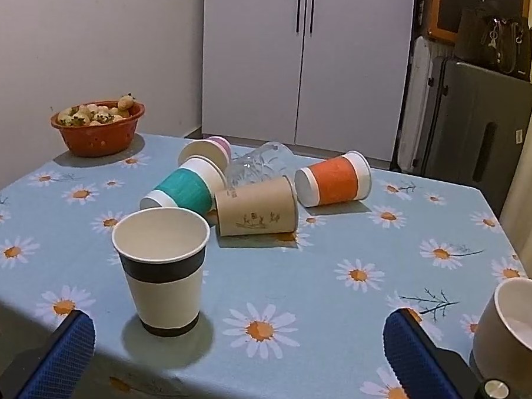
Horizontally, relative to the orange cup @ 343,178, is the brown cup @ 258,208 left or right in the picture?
Left

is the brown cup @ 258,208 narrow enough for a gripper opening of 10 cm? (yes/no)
Yes

